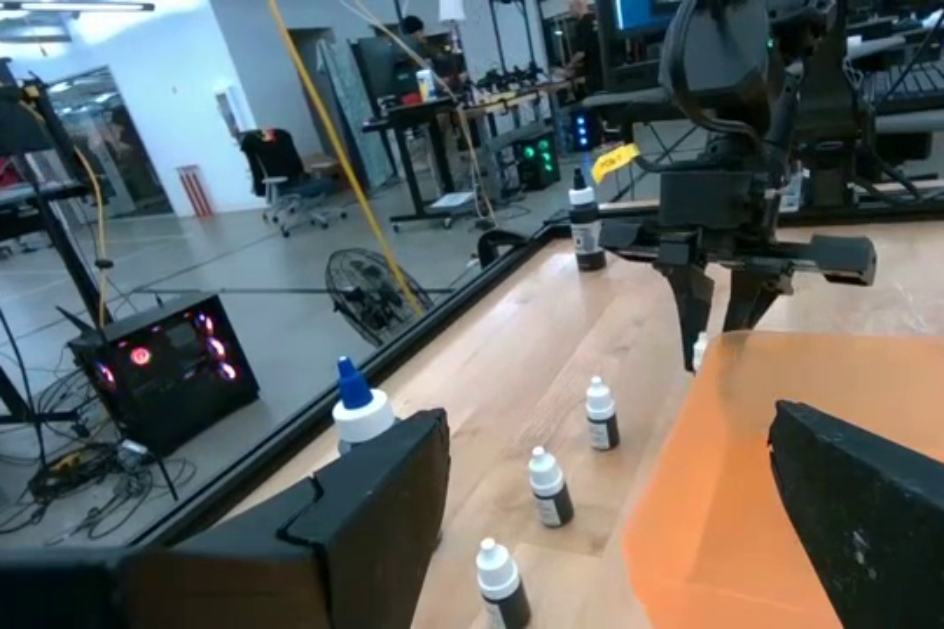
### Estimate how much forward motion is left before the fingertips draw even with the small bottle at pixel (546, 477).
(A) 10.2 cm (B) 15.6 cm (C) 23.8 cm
B

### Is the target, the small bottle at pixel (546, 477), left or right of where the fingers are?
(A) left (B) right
A

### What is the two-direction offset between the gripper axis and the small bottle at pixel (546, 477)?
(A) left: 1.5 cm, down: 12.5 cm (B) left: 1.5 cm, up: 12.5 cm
A

